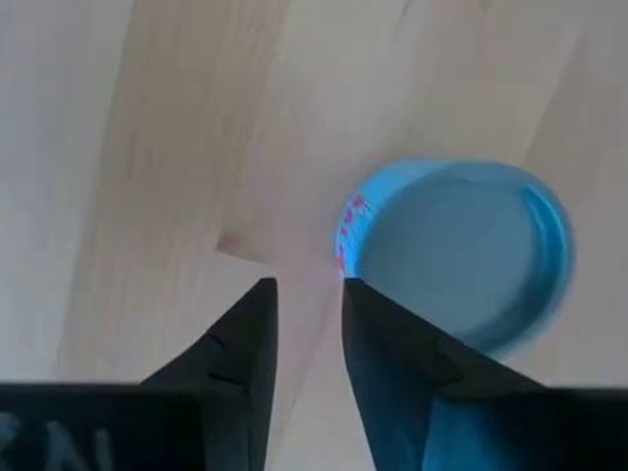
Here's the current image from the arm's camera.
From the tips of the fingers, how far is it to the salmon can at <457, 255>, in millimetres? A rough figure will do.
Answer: 67
